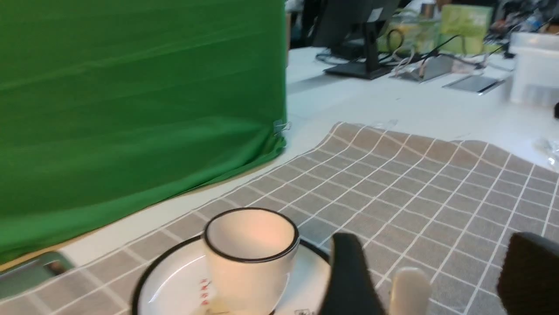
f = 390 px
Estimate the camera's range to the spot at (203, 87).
50.3 centimetres
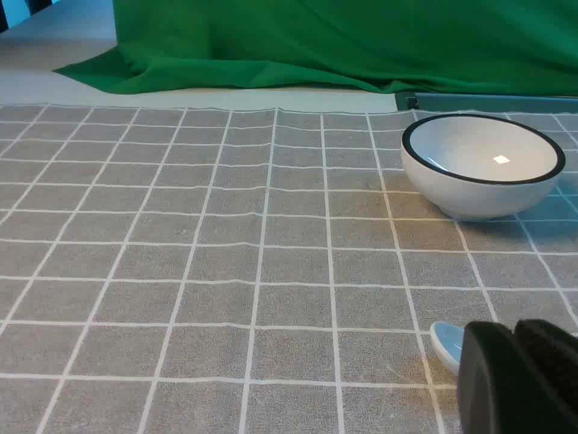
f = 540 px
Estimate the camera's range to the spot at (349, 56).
62.9 centimetres
